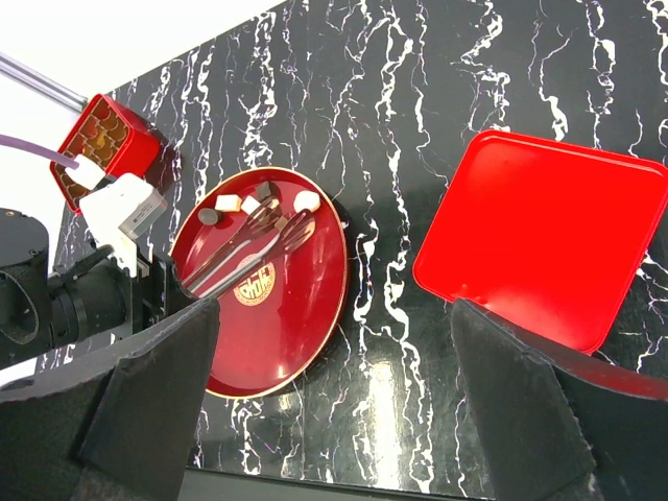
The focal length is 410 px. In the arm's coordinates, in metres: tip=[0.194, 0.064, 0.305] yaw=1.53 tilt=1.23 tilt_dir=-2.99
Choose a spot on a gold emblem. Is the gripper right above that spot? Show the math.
Gold emblem: pixel (256, 287)
Going straight down, the gripper lands at: (480, 354)
Offset right in the picture: about -0.274 m
Offset up in the picture: about 0.098 m
Picture right, in the arm's axes = (cos(yaw), sin(yaw)) = (cos(1.53), sin(1.53)) = (0.041, 0.999)
Picture up, in the arm's axes = (-sin(yaw), cos(yaw)) = (-0.999, 0.041)
Move = offset right * picture right + offset up * picture up = -0.274 * (0.041, 0.999) + 0.098 * (-0.999, 0.041) = (-0.109, -0.270) m
Target = tip + move = (0.194, 0.064) + (-0.109, -0.270) = (0.085, -0.206) m
Length of the move = sqrt((-0.109)^2 + (-0.270)^2) = 0.291 m
Lined up (within 0.02 m)? 0.291 >= 0.02, so no
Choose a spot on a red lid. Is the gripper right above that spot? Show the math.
Red lid: pixel (544, 227)
Going straight down, the gripper lands at: (480, 354)
Offset right in the picture: about 0.074 m
Offset up in the picture: about 0.118 m
Picture right, in the arm's axes = (cos(yaw), sin(yaw)) = (cos(1.53), sin(1.53)) = (0.041, 0.999)
Picture up, in the arm's axes = (-sin(yaw), cos(yaw)) = (-0.999, 0.041)
Move = offset right * picture right + offset up * picture up = 0.074 * (0.041, 0.999) + 0.118 * (-0.999, 0.041) = (-0.115, 0.079) m
Target = tip + move = (0.194, 0.064) + (-0.115, 0.079) = (0.079, 0.143) m
Length of the move = sqrt((-0.115)^2 + 0.079^2) = 0.140 m
Lined up (within 0.02 m)? 0.140 >= 0.02, so no
